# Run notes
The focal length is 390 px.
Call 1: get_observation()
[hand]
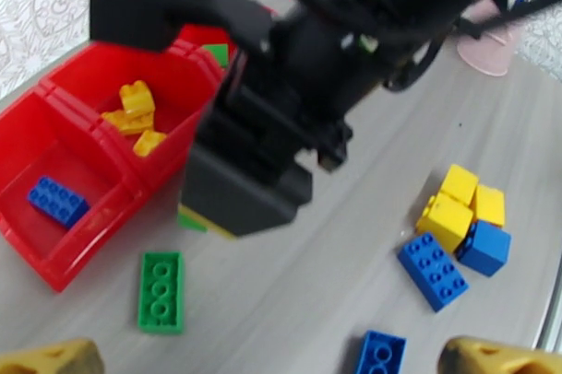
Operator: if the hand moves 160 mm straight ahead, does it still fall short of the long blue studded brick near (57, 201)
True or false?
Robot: True.
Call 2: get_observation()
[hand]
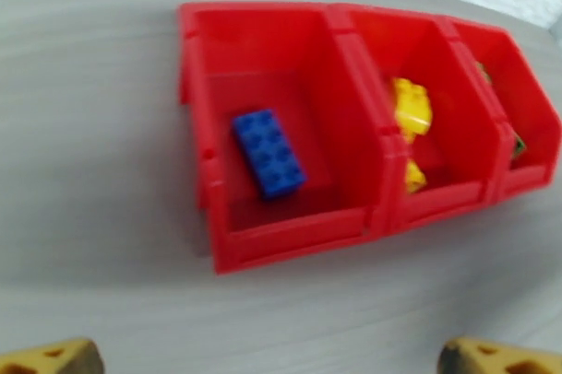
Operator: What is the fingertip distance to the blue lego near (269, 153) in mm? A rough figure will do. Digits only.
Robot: 203
